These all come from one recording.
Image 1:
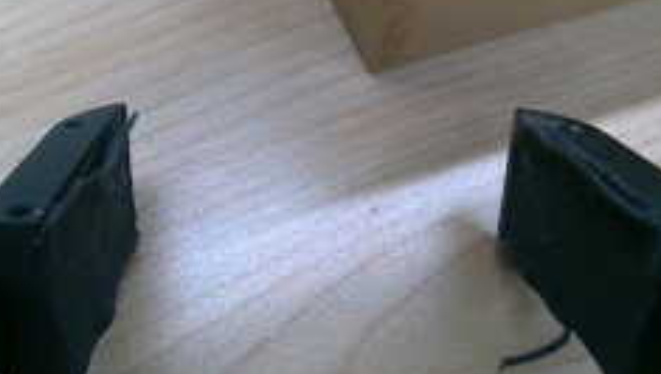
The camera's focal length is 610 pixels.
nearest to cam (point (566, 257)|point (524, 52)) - Point (566, 257).
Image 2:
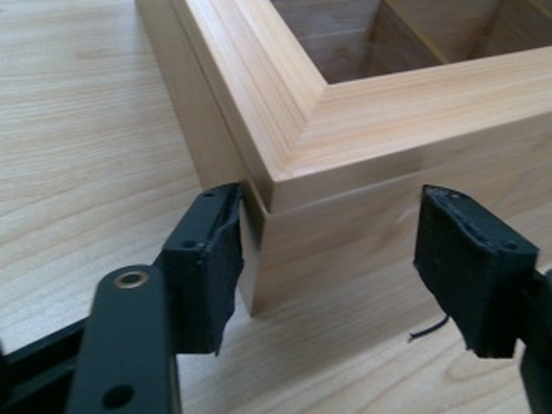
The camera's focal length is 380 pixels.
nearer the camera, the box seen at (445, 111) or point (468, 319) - Point (468, 319).
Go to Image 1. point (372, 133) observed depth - 116mm.
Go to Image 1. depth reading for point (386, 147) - 115mm.
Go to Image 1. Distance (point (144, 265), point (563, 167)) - 65mm.
